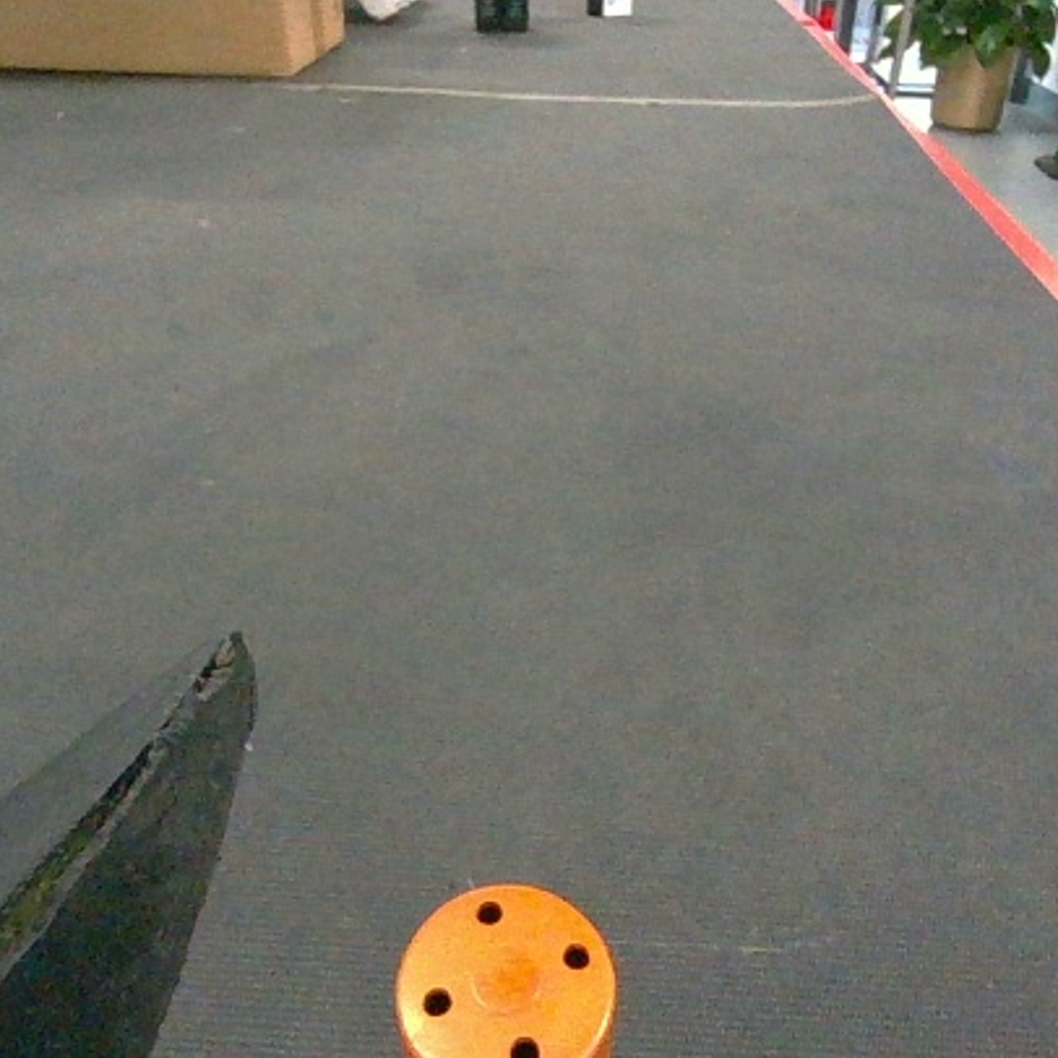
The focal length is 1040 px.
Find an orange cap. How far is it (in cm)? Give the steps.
Location: (506, 983)
Endpoints: (397, 970), (616, 970)
Size in pixels = 616 - 397 = 219 px
Real size ≈ 4.7 cm
Distance = focal length * real size / size in pixels = 1040 * 4.7 / 219 = 22.3 cm
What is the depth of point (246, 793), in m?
0.351
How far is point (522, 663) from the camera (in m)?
0.411
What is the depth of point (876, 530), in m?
0.500
